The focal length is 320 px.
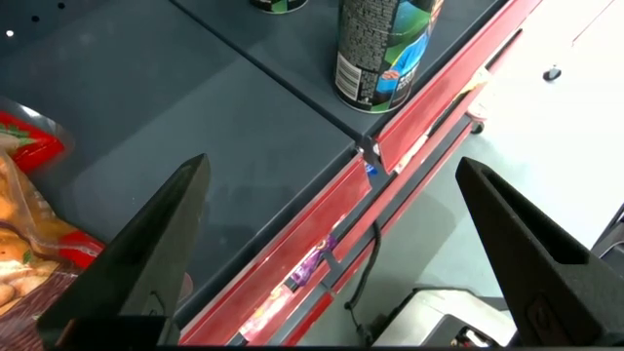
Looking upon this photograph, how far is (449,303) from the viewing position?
34.88 inches

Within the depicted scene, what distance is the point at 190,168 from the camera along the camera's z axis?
0.115 metres

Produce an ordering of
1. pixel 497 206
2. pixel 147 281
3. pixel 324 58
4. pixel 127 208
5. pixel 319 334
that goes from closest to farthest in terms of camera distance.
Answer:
pixel 147 281, pixel 497 206, pixel 127 208, pixel 324 58, pixel 319 334

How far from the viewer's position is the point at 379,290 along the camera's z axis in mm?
1056

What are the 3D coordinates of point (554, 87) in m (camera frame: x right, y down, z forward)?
(1.138, -0.443, 1.499)

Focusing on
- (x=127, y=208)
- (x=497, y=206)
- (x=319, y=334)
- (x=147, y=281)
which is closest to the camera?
(x=147, y=281)

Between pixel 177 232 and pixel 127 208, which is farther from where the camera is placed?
pixel 127 208

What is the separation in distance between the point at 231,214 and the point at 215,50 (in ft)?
0.545

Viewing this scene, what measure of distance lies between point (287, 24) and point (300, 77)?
7.0cm

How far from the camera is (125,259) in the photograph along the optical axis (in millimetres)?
82

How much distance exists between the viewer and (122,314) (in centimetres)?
7.0

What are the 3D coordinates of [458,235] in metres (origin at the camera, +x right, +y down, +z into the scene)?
(0.537, 0.194, 1.167)

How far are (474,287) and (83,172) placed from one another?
3.891 feet

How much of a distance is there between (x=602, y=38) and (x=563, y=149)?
79.0 cm

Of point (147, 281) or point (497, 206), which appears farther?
point (497, 206)

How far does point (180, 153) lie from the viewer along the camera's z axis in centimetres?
25.1

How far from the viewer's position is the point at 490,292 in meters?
1.100

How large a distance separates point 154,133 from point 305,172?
127mm

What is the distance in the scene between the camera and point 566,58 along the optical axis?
1587 mm

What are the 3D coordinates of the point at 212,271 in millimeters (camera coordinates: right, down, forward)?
(-64, 59, 211)

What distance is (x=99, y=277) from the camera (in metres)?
0.077

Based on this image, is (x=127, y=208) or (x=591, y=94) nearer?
(x=127, y=208)

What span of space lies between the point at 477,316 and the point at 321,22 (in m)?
0.888
